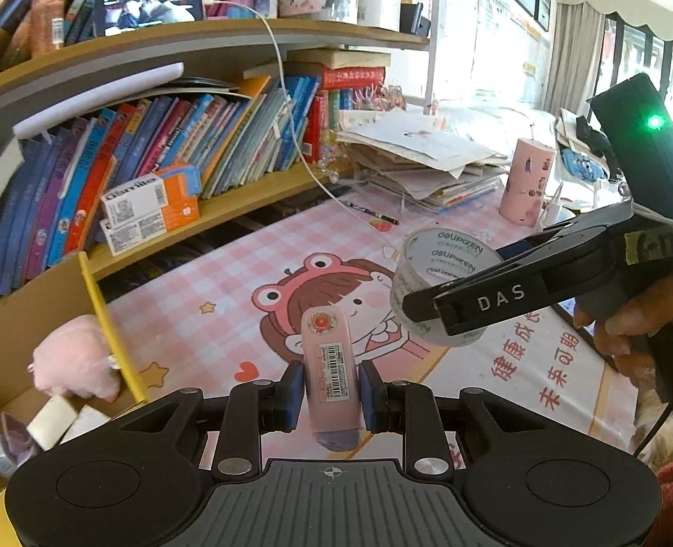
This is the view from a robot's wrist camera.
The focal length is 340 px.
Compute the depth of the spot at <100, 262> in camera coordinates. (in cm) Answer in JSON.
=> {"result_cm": 37.8}
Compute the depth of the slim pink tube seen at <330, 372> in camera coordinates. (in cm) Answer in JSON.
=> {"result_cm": 14.4}
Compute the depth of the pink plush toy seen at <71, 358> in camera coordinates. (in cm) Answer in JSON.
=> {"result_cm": 22.5}
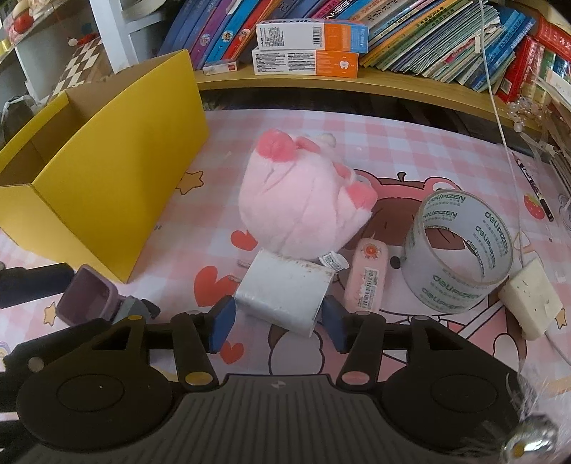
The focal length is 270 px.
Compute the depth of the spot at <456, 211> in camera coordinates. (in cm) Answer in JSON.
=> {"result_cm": 17.9}
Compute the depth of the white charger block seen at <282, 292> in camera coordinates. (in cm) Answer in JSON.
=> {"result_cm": 13.9}
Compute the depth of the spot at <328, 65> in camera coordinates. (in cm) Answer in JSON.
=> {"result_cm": 29.8}
